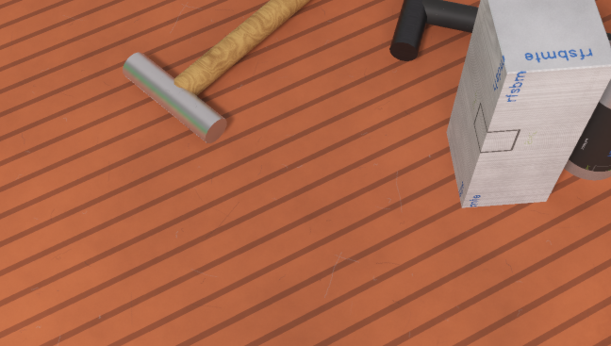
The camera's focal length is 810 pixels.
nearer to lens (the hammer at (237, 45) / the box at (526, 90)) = the box
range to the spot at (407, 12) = 76.0 cm
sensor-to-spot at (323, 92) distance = 74.6 cm
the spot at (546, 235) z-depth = 67.1 cm
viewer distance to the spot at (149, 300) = 64.6 cm
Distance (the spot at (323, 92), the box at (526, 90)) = 24.4 cm
